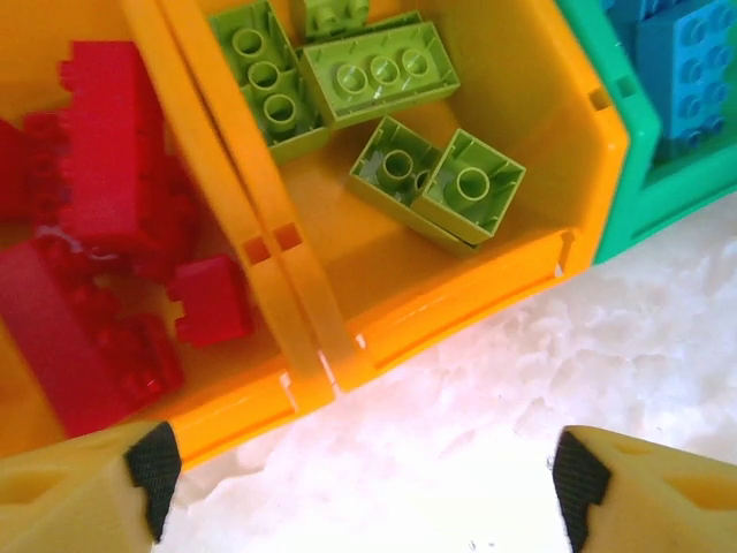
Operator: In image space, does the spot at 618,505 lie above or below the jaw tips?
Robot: Below.
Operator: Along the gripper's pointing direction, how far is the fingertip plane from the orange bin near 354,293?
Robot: 0.114 m.
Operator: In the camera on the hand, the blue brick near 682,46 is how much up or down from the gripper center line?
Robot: 0.078 m up.
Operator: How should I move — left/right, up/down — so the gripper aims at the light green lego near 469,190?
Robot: 0.041 m right, 0.025 m up.
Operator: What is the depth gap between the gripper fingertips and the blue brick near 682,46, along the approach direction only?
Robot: 0.151 m.
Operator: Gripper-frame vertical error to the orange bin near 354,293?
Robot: 0.024 m down.
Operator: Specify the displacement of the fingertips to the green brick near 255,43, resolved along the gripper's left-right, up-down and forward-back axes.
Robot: 0.048 m left, 0.079 m up, 0.149 m forward.
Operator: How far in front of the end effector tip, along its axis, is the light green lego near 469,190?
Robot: 0.108 m.
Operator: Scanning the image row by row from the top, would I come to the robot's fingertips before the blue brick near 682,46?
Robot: No.
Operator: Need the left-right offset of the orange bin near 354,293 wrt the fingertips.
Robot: 0.005 m left.
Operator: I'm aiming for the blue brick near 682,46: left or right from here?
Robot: Right.
